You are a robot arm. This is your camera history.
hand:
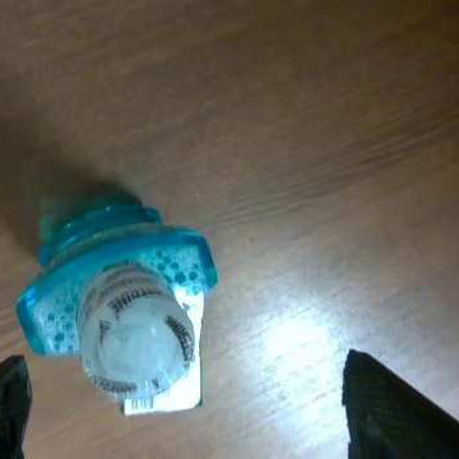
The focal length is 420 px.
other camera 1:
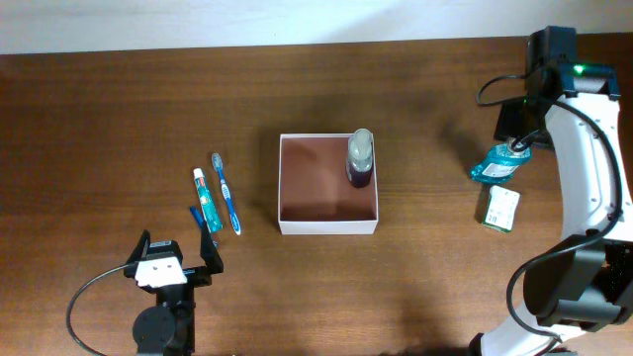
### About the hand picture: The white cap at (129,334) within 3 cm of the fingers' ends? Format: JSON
{"value": true}

